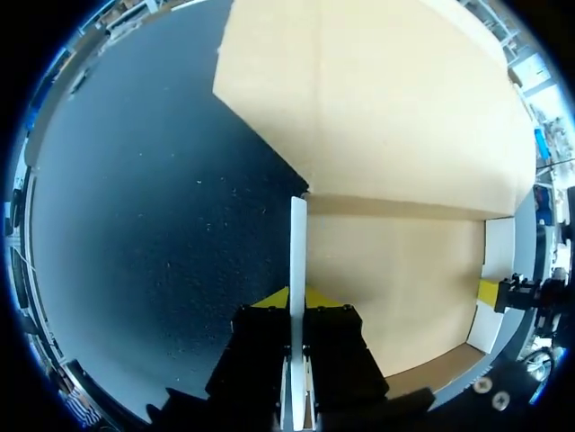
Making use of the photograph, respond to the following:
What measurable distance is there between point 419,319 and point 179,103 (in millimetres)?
257

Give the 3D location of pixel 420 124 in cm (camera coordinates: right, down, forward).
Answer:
(10.4, -8.1, 11.6)

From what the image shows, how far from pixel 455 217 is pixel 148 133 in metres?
0.258

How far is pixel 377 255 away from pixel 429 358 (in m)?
0.138

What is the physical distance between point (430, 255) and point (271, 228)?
0.115m

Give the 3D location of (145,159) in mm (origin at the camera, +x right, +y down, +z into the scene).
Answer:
(-114, -48, 103)

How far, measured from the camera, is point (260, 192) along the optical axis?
0.351 feet

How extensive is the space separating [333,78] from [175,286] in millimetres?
185

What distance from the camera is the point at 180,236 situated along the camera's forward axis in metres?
0.102

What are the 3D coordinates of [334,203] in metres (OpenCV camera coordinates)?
(0.022, -0.011, 0.107)

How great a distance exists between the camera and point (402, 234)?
0.111 meters

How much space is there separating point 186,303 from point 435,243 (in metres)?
0.180

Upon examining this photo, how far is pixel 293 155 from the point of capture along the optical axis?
4.21 inches

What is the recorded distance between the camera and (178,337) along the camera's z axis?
9.8cm

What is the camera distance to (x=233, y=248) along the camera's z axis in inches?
4.11

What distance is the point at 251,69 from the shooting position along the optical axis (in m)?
0.110

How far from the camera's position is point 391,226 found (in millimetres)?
111

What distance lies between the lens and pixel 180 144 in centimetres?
10.6
